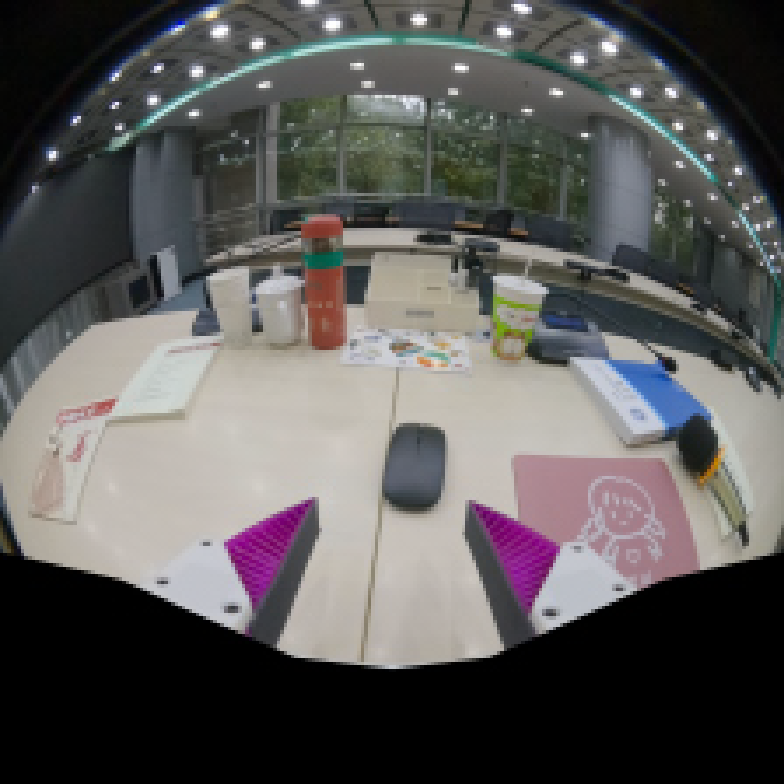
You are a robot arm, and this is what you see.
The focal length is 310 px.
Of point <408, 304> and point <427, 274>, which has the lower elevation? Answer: point <408, 304>
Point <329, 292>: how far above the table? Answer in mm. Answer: 101
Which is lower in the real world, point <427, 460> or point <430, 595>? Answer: point <430, 595>
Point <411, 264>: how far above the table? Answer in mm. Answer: 104
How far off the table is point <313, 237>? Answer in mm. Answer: 192
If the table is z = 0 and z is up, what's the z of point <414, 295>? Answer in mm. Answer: 59
